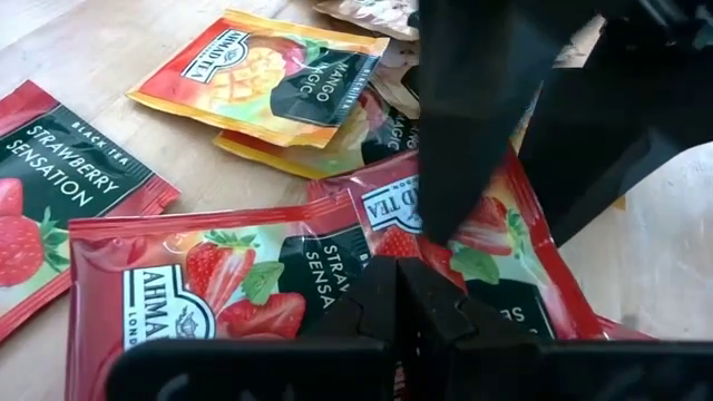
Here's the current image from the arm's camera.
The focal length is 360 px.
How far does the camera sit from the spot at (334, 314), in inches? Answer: 2.7
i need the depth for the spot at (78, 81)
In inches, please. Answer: 4.7
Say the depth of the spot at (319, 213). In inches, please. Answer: 3.9
